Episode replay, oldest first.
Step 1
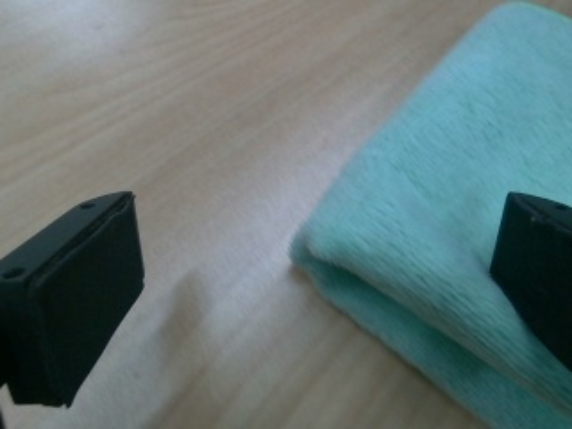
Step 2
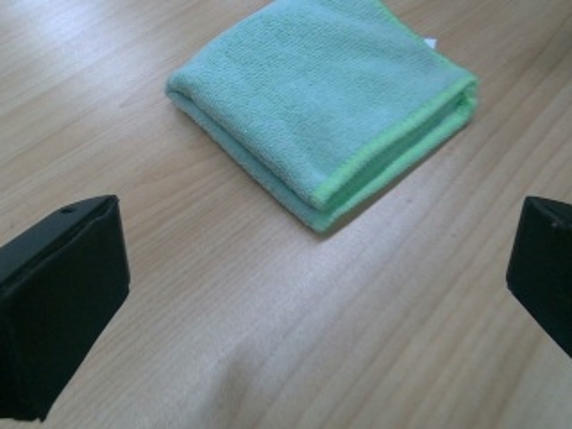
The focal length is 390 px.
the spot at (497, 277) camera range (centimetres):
16.2
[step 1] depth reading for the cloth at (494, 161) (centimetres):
10.4
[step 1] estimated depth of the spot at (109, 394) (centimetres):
11.0
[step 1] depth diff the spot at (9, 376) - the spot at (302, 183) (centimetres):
-7.3
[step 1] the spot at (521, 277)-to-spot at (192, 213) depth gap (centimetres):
5.0
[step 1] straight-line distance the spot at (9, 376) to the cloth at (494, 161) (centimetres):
11.7
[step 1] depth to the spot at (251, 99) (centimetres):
15.2
